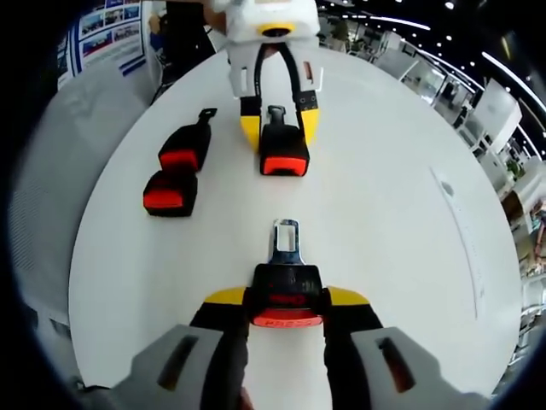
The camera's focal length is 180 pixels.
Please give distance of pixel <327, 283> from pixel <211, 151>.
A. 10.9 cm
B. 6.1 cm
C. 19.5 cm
C
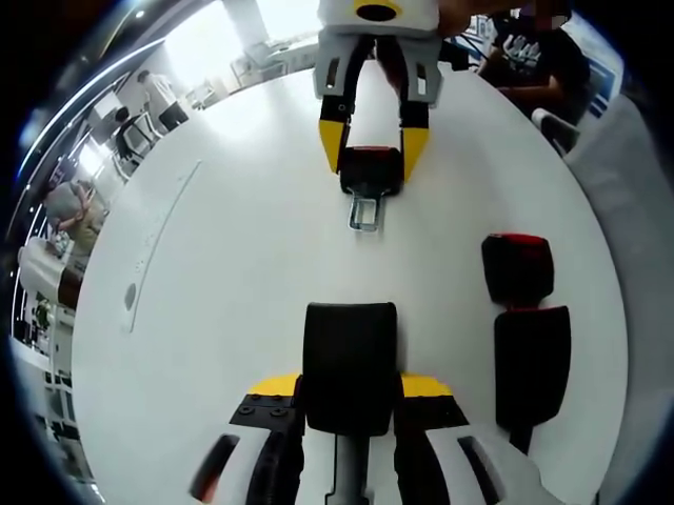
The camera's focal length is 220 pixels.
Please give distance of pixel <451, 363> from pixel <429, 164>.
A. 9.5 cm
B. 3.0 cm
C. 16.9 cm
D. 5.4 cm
C
